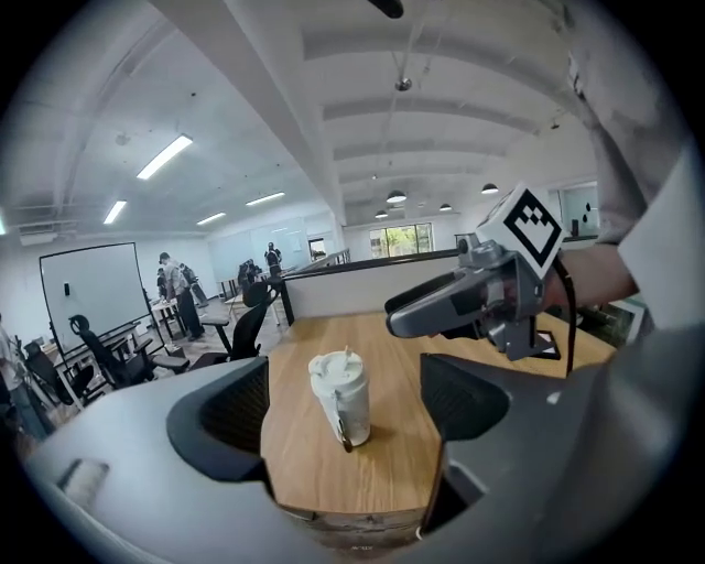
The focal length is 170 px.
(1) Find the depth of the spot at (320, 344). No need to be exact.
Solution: 65 cm.
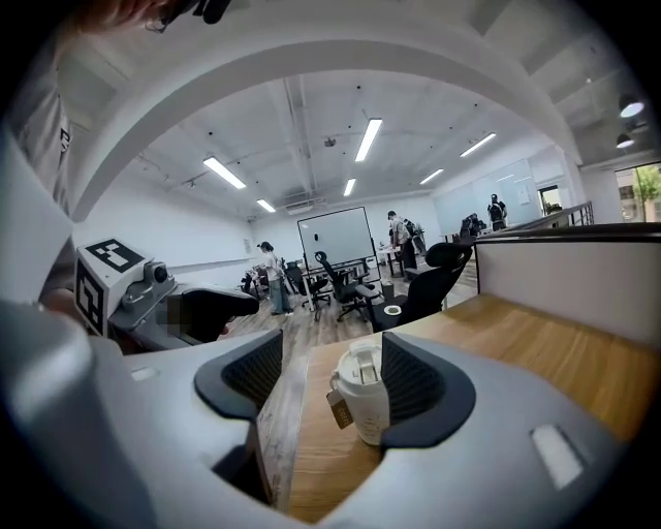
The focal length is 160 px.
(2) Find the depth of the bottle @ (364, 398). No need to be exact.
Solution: 14 cm.
